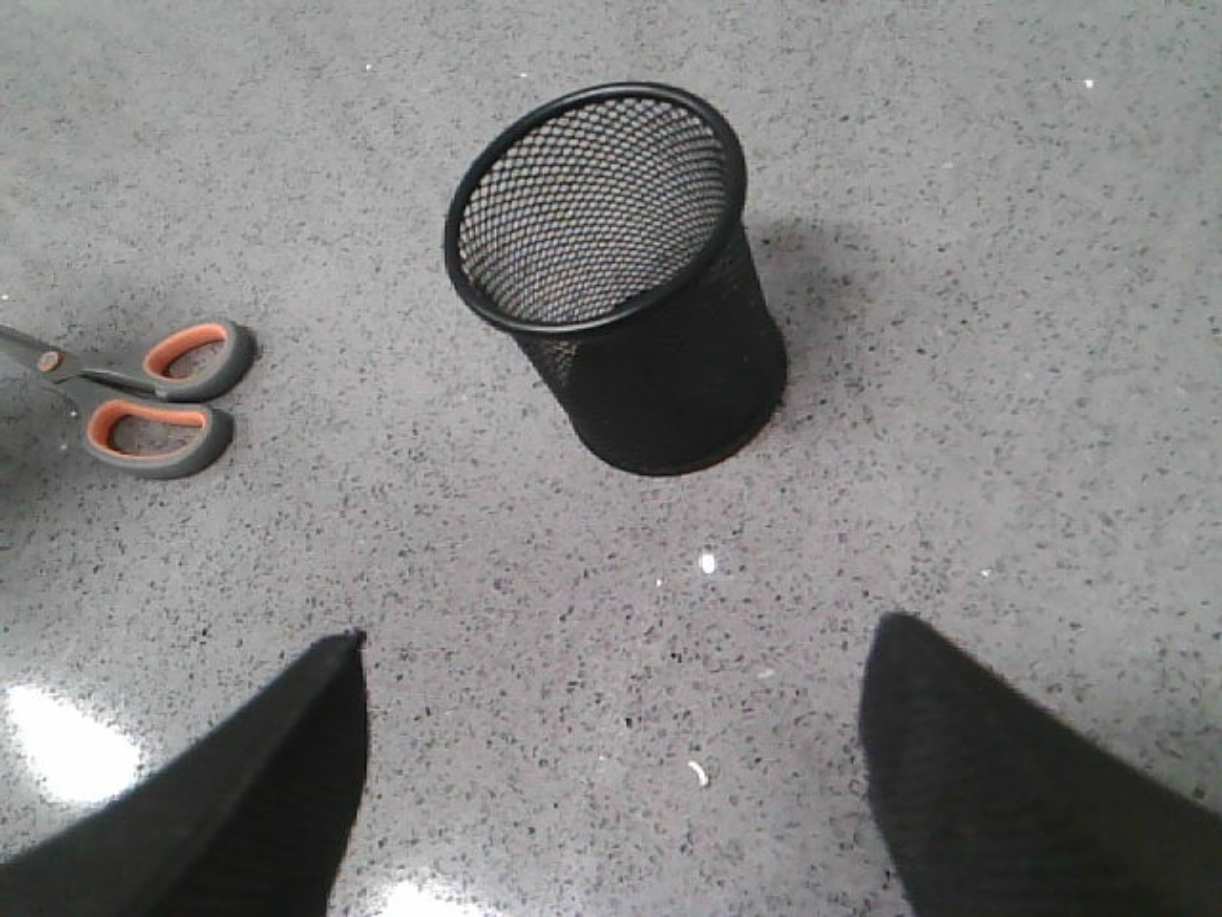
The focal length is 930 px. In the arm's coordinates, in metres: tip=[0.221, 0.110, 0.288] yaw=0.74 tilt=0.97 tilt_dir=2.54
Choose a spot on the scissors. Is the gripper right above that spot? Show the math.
Scissors: pixel (104, 386)
Where the gripper would land: (826, 878)
Offset right in the picture: about -0.286 m
Offset up in the picture: about 0.218 m
Picture right, in the arm's axes = (cos(yaw), sin(yaw)) = (cos(0.74), sin(0.74)) = (0.738, 0.674)
Picture up, in the arm's axes = (-sin(yaw), cos(yaw)) = (-0.674, 0.738)
Move = offset right * picture right + offset up * picture up = -0.286 * (0.738, 0.674) + 0.218 * (-0.674, 0.738) = (-0.358, -0.032) m
Target = tip + move = (0.221, 0.110) + (-0.358, -0.032) = (-0.137, 0.078) m
Distance to move = sqrt((-0.358)^2 + (-0.032)^2) = 0.359 m
Lined up (within 0.02 m)? 0.359 >= 0.02, so no
